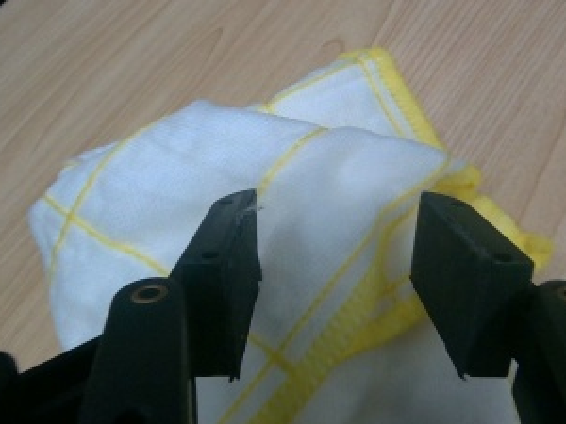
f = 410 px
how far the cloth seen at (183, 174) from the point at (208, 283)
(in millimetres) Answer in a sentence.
The distance separating the cloth seen at (183, 174) and the point at (208, 283) is roughly 60 millimetres.
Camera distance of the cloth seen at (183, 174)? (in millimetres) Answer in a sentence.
Along the camera's viewing axis, the cloth seen at (183, 174) is 126 millimetres out.
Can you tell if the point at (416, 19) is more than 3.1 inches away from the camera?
yes
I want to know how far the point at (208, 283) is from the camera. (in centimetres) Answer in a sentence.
From where the picture was taken, the point at (208, 283) is about 7 centimetres away.
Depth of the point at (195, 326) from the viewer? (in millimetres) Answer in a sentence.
Along the camera's viewing axis, the point at (195, 326) is 75 millimetres out.
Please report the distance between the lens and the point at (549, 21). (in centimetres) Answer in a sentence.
The z-distance from the camera to the point at (549, 21) is 15 centimetres.
